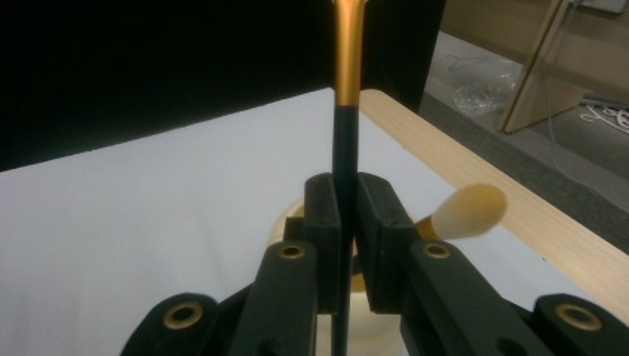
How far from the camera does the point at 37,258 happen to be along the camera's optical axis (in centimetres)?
30.8

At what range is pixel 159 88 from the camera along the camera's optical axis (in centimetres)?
46.8

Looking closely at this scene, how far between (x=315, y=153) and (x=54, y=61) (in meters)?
0.348

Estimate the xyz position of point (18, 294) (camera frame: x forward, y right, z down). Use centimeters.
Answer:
(28.1, -25.9, 10.2)

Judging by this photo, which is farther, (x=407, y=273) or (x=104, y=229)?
(x=104, y=229)

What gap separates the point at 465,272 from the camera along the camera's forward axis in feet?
0.198

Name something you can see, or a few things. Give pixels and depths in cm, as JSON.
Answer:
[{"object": "cream holder", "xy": [379, 333], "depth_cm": 18.7}, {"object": "held makeup brush", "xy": [346, 111], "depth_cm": 8.9}]

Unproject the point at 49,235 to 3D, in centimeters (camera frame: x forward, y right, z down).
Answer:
(32.9, -27.1, 5.9)

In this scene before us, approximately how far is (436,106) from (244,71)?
5.395 ft

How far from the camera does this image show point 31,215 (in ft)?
1.146

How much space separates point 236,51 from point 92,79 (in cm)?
19.8

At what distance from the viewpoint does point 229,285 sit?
28.5 centimetres

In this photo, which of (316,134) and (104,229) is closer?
(104,229)

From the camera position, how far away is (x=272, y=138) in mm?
453

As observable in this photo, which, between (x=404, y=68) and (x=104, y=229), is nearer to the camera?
(x=104, y=229)

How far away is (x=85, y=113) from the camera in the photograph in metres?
0.443

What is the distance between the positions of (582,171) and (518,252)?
5.067 feet

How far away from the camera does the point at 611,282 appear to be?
0.985 feet
